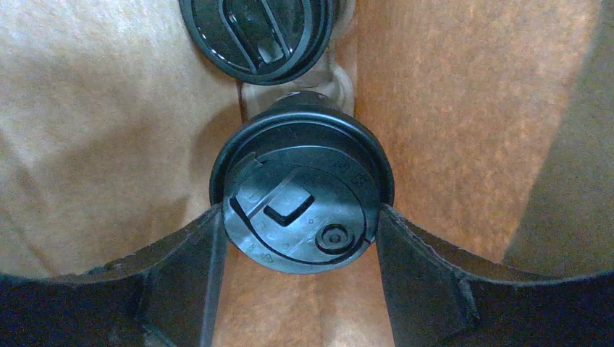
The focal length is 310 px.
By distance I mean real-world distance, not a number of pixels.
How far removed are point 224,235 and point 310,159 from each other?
5.0cm

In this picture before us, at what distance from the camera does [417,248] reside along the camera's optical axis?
0.325 feet

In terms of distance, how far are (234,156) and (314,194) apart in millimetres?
38

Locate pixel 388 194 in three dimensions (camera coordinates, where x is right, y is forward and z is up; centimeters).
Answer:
(3.8, 14.5, -0.9)

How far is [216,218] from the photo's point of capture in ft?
0.41

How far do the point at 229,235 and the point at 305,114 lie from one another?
62mm

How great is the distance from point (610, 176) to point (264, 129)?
4.67 inches

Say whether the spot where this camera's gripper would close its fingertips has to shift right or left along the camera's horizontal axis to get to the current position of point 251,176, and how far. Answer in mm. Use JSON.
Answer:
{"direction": "left", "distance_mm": 20}

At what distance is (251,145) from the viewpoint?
0.13 m

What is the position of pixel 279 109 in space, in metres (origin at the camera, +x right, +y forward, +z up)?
(-0.011, 0.136, 0.028)

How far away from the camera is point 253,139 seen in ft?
0.44

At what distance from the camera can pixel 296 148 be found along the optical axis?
0.12 m

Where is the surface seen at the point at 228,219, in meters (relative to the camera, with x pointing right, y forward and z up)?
(-0.033, 0.132, -0.019)

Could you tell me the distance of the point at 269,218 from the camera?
136 mm

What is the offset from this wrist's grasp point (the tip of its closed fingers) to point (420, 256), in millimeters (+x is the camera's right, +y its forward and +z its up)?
(37, -54, -8)

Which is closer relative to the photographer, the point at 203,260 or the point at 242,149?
the point at 203,260

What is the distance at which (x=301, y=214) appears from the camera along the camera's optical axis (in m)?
0.13

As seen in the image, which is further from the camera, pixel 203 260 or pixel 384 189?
pixel 384 189

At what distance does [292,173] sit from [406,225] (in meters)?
0.05

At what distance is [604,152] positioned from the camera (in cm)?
9.4

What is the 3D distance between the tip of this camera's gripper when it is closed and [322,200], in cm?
1.9

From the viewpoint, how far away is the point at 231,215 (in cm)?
13.2

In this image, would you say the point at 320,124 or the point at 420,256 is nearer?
the point at 420,256

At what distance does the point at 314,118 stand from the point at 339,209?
0.04m
